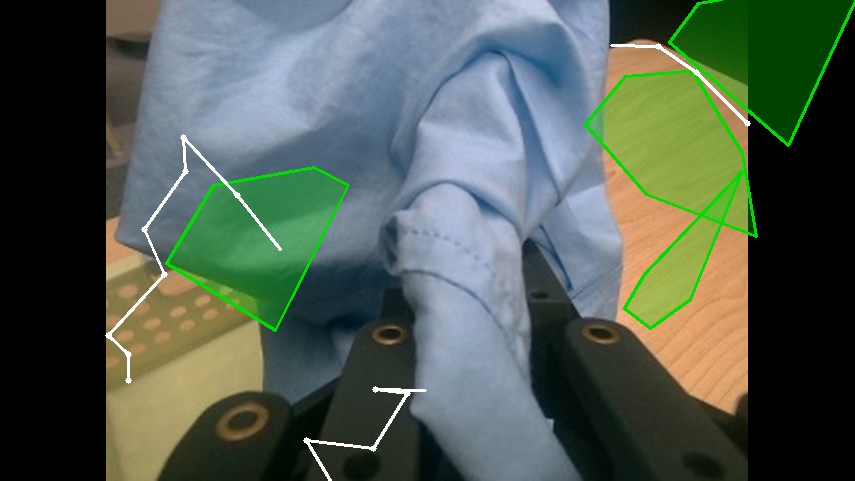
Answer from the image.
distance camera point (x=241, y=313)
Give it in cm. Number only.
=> 29.5
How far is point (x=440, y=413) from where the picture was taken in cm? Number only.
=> 5.9
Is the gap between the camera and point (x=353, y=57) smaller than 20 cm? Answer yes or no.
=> yes
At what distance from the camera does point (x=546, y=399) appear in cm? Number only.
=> 8.0
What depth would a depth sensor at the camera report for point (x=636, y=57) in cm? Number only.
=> 62.5
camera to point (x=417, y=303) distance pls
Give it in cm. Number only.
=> 7.3
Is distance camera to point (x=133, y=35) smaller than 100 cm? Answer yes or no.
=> no
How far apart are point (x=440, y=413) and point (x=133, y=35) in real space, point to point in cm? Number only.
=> 203.3
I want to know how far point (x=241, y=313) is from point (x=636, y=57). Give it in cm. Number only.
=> 62.7
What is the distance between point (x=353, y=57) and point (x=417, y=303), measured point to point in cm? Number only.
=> 6.3
